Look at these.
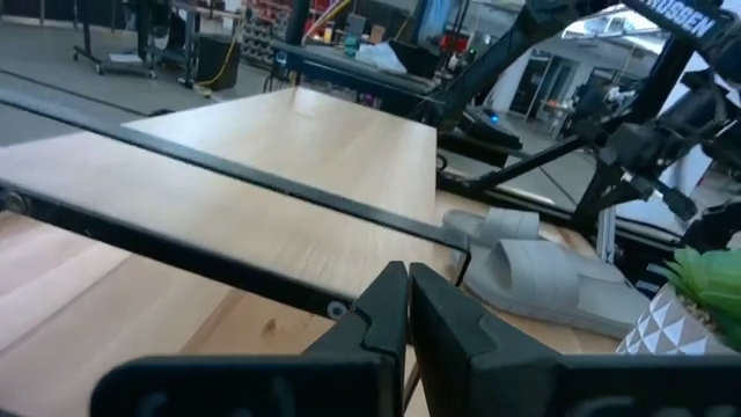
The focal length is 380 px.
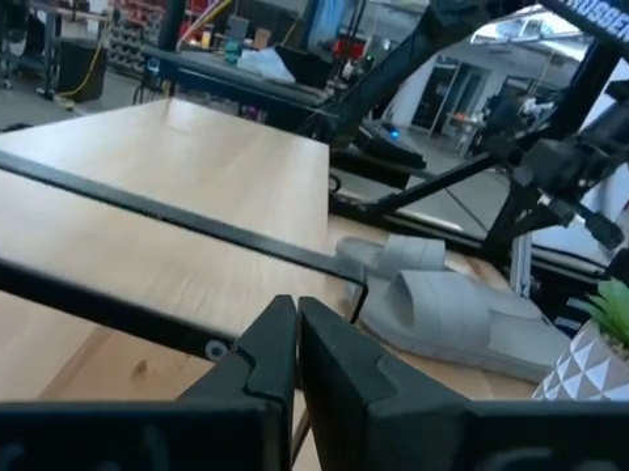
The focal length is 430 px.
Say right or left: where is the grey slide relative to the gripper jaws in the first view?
Right

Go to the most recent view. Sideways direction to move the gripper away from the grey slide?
Left

